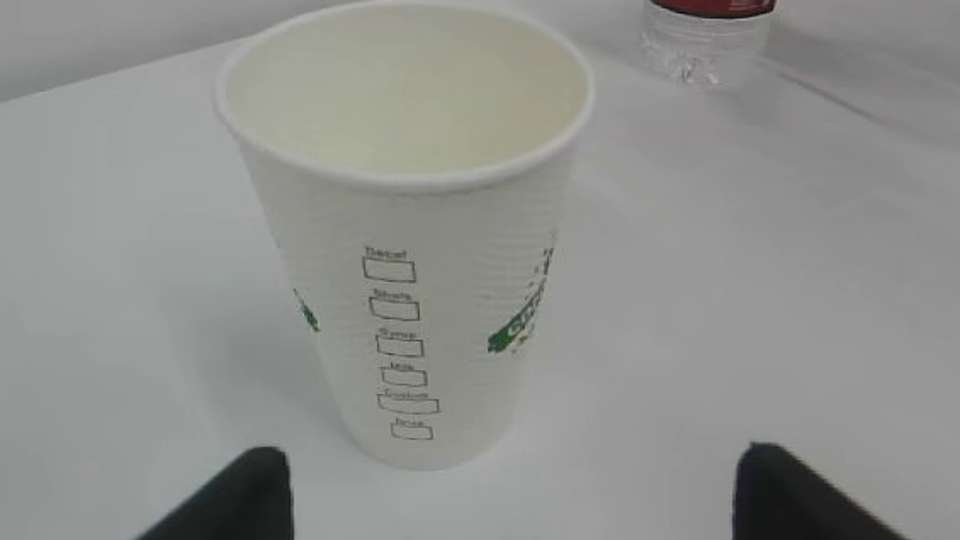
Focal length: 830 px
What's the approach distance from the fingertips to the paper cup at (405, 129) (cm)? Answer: 14.6 centimeters.
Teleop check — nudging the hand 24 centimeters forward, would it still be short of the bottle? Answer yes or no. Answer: Yes.
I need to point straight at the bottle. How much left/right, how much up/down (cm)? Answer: 9.7 centimeters to the right, 5.3 centimeters up.
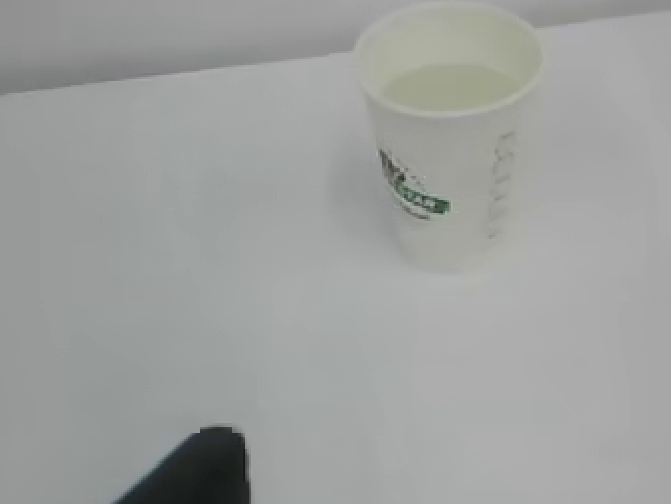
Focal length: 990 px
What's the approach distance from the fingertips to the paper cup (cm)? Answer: 38.2 centimeters.
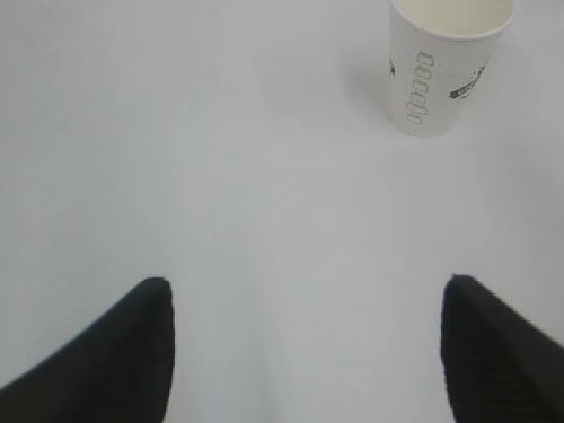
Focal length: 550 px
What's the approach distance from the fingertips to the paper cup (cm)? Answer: 35.5 centimeters.
